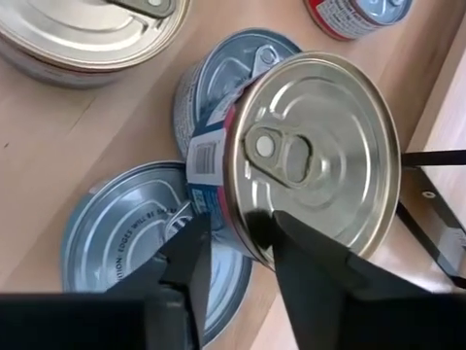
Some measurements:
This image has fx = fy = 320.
**Question:** Is the TCP nearer the silver-topped tin located at (253, 49) or the red albacore tuna tin located at (349, 18)?
[A] the silver-topped tin
[B] the red albacore tuna tin
**Answer:** [A] the silver-topped tin

